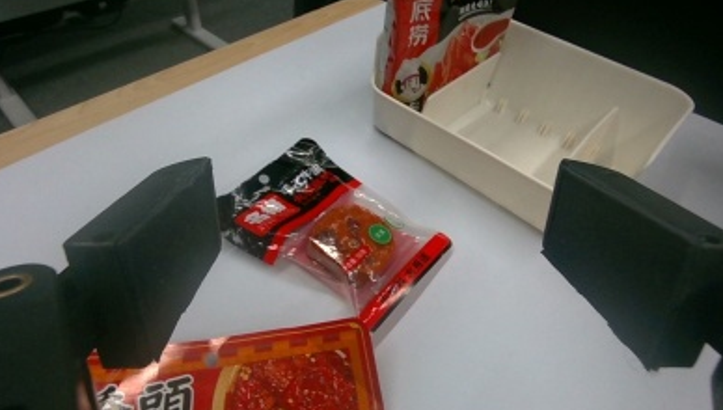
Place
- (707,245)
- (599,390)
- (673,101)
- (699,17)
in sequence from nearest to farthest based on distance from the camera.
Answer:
(707,245), (599,390), (673,101), (699,17)

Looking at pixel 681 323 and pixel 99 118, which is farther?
pixel 99 118

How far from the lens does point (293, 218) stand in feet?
0.98

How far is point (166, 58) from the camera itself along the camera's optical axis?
1659 millimetres

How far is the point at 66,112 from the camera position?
0.41 m

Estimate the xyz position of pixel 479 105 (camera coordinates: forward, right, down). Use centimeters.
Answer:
(43.9, 12.8, -10.8)

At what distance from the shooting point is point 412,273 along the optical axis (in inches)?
11.22

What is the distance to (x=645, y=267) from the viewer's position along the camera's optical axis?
0.07 metres

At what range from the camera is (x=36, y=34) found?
1694 mm

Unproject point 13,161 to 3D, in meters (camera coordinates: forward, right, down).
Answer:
(0.348, -0.305, -0.038)

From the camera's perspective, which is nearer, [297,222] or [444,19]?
[297,222]

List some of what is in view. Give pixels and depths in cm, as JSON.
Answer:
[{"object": "small packet", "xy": [336, 228], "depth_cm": 29.4}, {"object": "tray", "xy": [466, 176], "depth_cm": 34.8}, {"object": "pouch", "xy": [429, 32], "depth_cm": 33.3}]

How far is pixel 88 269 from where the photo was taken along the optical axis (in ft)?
0.20

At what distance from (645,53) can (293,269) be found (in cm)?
49.8

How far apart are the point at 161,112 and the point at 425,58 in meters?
0.26

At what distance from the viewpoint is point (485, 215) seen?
342mm

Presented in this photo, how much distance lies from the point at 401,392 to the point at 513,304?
104 millimetres

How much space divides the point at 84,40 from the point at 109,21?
18.0cm
